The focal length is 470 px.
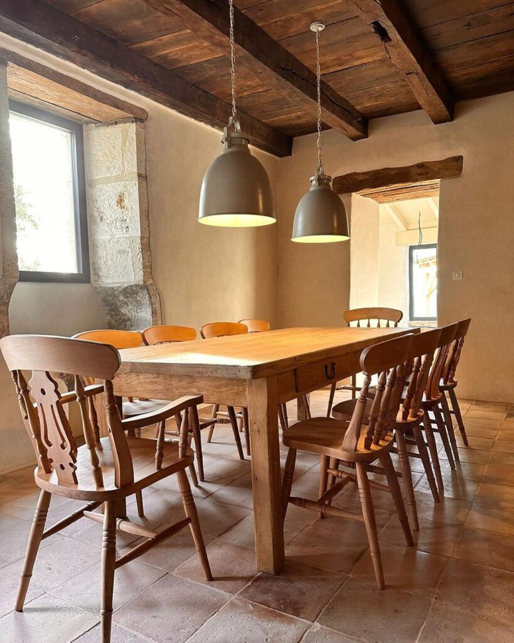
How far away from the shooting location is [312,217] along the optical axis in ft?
10.2

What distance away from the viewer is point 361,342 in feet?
8.02

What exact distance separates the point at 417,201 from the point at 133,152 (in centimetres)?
587

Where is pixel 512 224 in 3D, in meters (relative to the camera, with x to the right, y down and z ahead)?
(2.34, -0.89, 4.34)

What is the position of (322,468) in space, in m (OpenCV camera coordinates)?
(0.31, 0.68, 2.20)

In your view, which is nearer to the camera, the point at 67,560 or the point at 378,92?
the point at 67,560

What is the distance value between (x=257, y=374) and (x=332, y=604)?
30.7 inches

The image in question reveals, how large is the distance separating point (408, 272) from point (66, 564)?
8.11 metres

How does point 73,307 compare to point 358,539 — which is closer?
point 358,539

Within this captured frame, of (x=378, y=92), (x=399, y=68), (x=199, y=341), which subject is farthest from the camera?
(x=378, y=92)

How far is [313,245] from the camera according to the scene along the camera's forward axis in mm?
5395

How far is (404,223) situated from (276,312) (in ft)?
14.2

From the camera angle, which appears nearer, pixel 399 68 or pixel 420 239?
pixel 399 68

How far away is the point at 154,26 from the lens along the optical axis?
313 cm

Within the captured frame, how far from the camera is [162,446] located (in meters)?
1.73

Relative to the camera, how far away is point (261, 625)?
1447mm

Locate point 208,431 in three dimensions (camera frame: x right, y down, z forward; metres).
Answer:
(-0.38, 0.86, 3.70)

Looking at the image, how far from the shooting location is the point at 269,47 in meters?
3.30

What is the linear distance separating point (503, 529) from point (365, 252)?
398 centimetres

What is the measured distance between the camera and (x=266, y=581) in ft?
5.50

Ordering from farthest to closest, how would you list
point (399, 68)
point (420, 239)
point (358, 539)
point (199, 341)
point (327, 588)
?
1. point (420, 239)
2. point (399, 68)
3. point (199, 341)
4. point (358, 539)
5. point (327, 588)

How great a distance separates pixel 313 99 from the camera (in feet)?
13.0

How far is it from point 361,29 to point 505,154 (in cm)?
197
